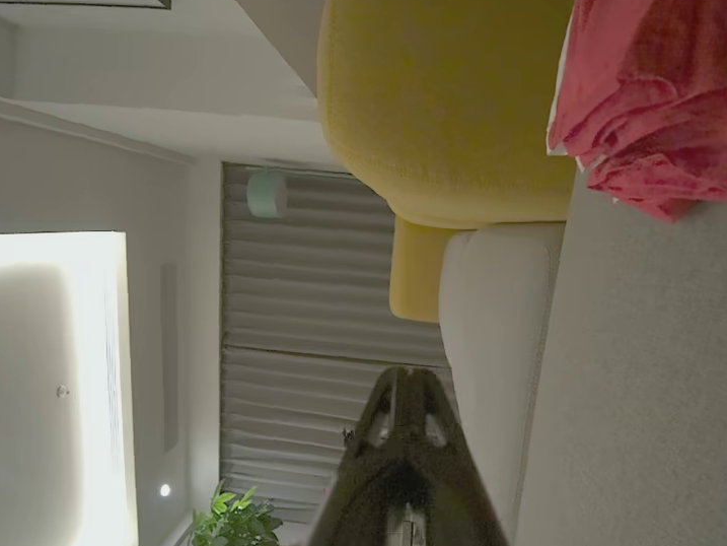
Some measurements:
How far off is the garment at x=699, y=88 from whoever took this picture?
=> I'd estimate 17.9 cm.
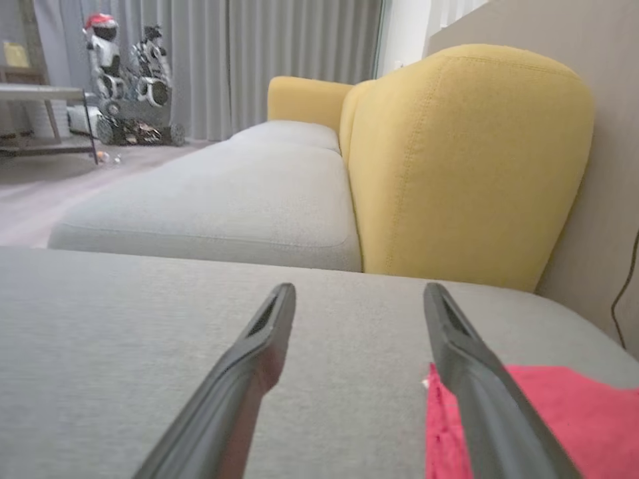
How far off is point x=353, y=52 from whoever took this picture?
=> I'd estimate 330.8 cm.
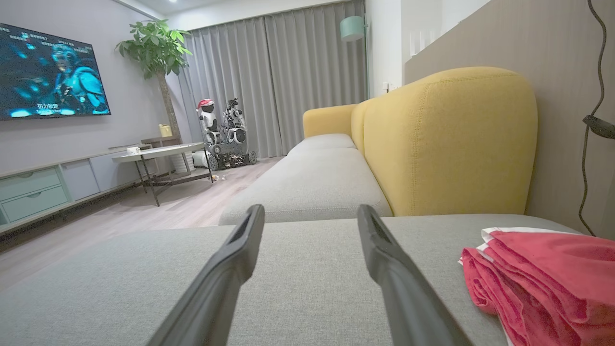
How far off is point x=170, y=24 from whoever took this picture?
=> I'd estimate 350.4 cm.
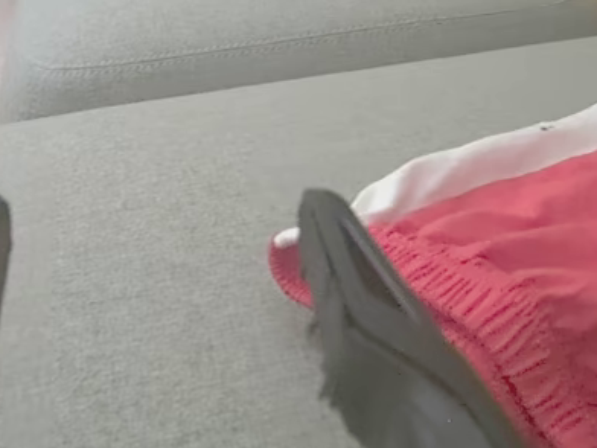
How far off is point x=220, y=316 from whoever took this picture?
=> I'd estimate 28.0 cm.
